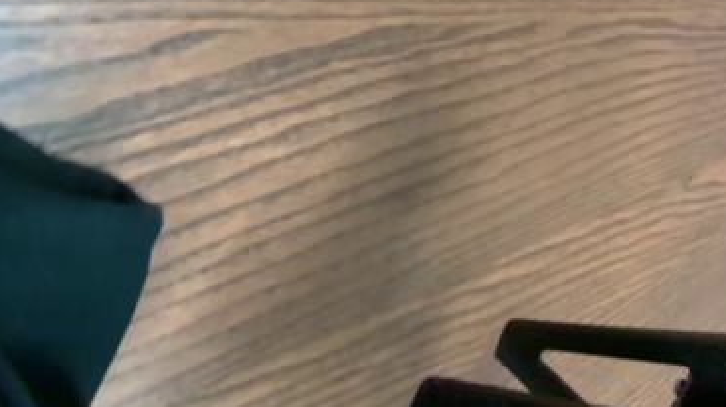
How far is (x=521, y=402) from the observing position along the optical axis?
0.442 ft

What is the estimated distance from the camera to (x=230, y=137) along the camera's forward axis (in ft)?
0.688

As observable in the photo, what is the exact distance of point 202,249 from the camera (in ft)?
0.684

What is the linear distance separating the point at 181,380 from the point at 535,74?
0.759ft

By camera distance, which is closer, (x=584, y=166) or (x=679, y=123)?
(x=584, y=166)

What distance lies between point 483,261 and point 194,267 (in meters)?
0.170

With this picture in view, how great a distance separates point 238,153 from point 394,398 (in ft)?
0.482

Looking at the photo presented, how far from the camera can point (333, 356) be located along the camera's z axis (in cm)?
26.2

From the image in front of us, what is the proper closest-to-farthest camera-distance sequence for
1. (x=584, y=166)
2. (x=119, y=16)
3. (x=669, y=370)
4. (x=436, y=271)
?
(x=119, y=16), (x=436, y=271), (x=584, y=166), (x=669, y=370)

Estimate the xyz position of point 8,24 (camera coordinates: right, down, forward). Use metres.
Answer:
(-0.089, -0.045, 0.157)

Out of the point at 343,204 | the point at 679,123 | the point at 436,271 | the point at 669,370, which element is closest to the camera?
the point at 343,204

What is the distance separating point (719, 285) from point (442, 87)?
482 mm

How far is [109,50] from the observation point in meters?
0.176

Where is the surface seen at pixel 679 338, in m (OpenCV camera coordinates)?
(0.102, 0.044, 0.212)

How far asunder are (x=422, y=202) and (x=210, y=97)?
11.7 cm

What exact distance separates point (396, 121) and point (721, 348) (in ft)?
0.459

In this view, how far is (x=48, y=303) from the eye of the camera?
0.562ft

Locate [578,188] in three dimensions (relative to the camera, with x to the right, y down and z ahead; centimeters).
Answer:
(12.7, -0.8, 39.2)

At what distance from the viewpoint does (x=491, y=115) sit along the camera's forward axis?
12.40 inches

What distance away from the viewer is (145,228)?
0.190 meters

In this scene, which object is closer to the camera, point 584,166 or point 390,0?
point 390,0

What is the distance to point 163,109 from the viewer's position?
0.191 m

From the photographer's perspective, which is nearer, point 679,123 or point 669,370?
point 679,123
